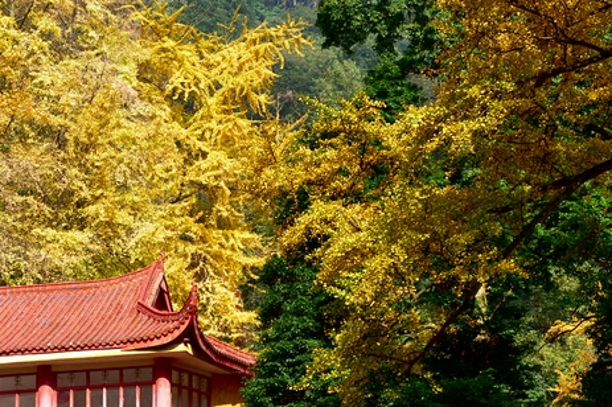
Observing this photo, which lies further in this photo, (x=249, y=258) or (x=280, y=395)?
(x=249, y=258)

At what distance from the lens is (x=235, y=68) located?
3258cm

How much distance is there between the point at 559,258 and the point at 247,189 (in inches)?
268

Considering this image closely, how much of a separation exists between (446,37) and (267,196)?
4.42 meters

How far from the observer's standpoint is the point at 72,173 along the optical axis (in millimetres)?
26111

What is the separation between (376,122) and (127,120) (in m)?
9.43

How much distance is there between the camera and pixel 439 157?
1893cm

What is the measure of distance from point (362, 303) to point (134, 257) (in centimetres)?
1253

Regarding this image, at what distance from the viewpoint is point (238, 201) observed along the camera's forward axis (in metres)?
29.6

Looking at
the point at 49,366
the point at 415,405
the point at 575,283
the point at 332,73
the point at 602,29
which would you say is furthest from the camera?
the point at 332,73

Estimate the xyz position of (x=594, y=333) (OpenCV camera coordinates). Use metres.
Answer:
(4.78, 2.16, 18.62)

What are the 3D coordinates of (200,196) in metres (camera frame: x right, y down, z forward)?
(-2.77, -0.19, 30.17)

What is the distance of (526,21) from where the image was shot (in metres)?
13.4

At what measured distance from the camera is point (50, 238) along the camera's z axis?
82.9 feet

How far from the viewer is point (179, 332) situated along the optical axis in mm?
21288

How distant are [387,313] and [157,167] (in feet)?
43.3

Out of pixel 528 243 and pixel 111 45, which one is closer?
pixel 528 243

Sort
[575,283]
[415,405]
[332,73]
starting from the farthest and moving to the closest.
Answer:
1. [332,73]
2. [575,283]
3. [415,405]

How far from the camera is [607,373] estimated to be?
56.2ft

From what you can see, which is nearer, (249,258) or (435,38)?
(435,38)

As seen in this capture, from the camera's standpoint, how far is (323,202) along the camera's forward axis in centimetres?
1931

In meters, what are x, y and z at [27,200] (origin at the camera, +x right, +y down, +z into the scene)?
(-6.14, -0.06, 25.51)

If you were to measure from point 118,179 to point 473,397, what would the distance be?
11.7 meters
